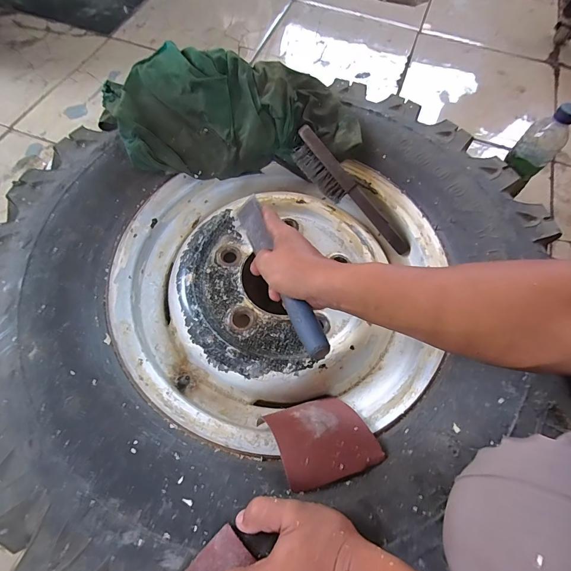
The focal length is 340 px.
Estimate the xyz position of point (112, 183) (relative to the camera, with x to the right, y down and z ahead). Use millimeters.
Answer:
(-236, -139, 465)

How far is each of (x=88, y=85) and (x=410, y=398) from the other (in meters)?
1.01

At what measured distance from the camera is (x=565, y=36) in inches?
38.74

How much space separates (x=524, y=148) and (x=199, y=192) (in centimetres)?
58.4

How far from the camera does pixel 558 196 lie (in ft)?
2.53

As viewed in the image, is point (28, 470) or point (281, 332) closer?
point (28, 470)

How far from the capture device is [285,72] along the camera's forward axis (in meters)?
0.53

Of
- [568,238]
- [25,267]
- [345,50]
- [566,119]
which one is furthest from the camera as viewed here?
[345,50]

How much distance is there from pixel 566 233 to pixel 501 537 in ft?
2.50

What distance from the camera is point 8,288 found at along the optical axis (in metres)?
0.39

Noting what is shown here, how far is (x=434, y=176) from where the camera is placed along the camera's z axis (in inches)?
19.62

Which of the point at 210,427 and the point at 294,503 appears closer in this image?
the point at 294,503

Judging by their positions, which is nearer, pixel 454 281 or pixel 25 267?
pixel 454 281

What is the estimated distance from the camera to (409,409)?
0.38 meters

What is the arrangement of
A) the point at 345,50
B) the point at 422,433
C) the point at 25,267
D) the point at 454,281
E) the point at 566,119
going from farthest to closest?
the point at 345,50
the point at 566,119
the point at 25,267
the point at 422,433
the point at 454,281

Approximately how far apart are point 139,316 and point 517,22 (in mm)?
1403

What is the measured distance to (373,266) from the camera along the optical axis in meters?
0.32

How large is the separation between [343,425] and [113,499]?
227mm

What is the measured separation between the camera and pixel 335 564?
25.9 cm

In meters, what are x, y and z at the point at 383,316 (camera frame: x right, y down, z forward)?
(0.092, 0.029, 0.320)

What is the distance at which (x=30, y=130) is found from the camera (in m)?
0.78

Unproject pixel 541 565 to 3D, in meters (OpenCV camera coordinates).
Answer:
(0.128, 0.140, 0.171)

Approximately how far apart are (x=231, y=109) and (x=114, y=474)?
0.46m
